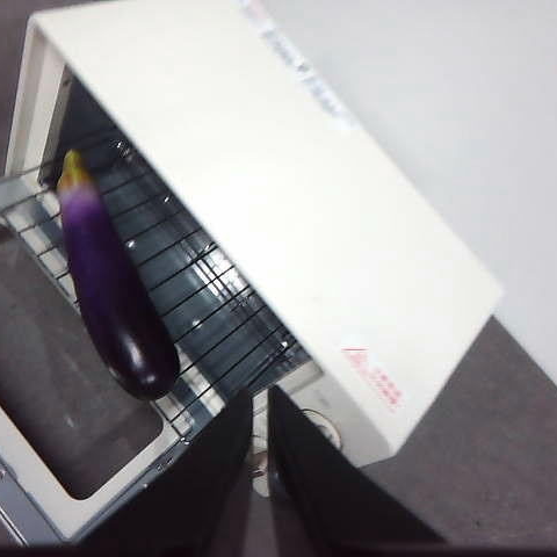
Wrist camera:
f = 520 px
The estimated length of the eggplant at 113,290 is 17.1 centimeters.
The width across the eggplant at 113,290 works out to 4.4 centimeters.
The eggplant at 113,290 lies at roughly 35.7 centimeters from the camera.
